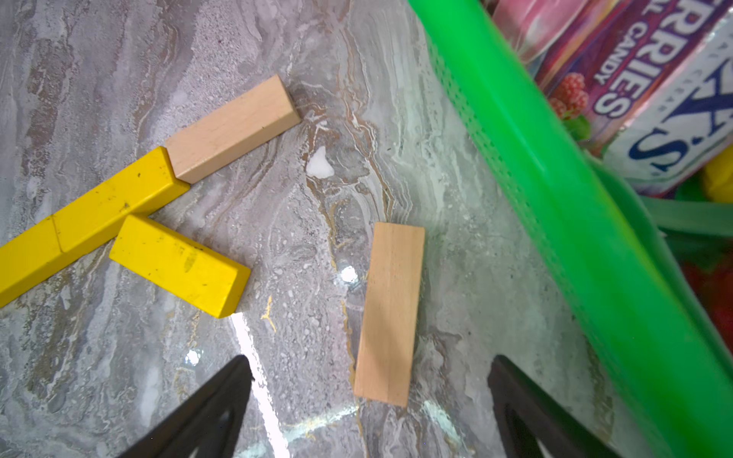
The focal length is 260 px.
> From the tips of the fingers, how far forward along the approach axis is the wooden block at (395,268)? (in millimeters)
56 millimeters
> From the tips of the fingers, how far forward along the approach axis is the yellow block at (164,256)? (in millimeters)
74 millimeters
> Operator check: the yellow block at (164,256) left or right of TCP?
left
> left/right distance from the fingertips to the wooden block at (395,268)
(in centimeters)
1.5 centimeters to the right
